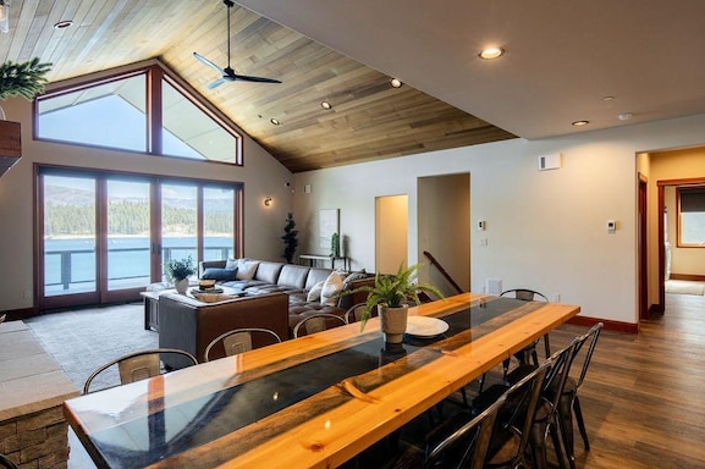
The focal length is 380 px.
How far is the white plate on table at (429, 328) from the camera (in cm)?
208.5
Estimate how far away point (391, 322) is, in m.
1.847
